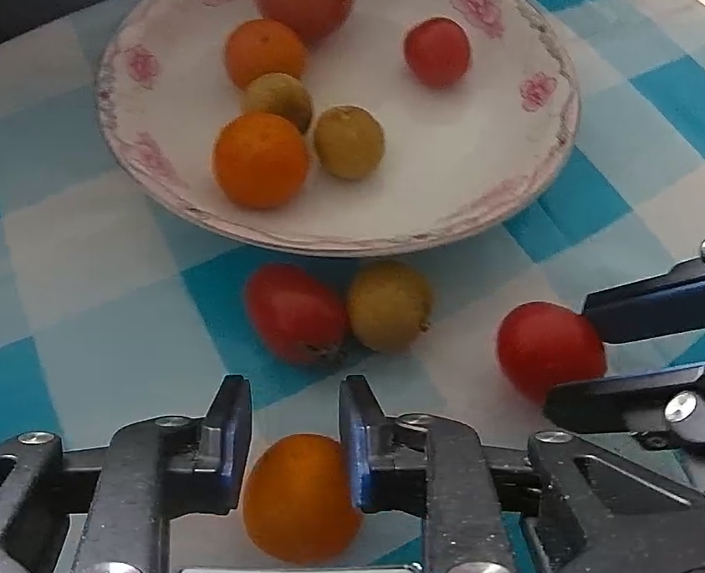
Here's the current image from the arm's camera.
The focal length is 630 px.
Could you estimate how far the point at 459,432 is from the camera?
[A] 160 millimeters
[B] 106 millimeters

[B] 106 millimeters

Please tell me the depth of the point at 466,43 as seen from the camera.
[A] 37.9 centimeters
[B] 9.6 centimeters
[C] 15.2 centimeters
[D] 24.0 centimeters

[D] 24.0 centimeters

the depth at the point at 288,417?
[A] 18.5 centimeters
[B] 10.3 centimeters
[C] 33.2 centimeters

[A] 18.5 centimeters

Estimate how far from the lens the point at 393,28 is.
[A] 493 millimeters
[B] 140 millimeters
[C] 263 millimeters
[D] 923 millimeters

[C] 263 millimeters

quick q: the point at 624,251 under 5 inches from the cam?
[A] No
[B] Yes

[A] No

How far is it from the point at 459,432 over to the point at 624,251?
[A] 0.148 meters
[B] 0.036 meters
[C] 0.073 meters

[A] 0.148 meters

